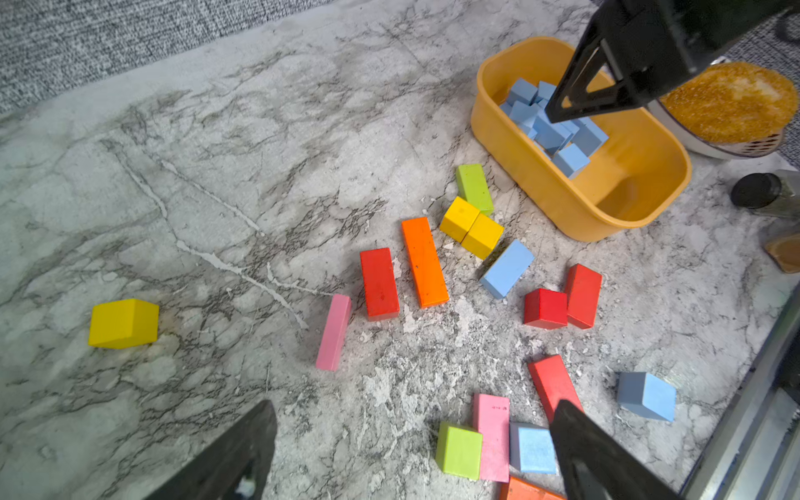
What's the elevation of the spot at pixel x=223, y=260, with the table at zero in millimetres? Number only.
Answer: 0
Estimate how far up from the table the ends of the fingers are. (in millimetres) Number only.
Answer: 167
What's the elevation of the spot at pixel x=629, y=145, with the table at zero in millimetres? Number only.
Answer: 31
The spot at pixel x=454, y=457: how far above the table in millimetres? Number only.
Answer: 29
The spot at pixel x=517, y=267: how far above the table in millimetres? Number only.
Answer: 15
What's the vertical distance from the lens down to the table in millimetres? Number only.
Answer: 273
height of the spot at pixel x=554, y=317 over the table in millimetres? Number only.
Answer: 28
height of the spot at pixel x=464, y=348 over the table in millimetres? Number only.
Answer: 0
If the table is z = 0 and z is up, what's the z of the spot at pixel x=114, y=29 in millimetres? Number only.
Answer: 17
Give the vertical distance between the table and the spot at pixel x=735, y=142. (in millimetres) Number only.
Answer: 29
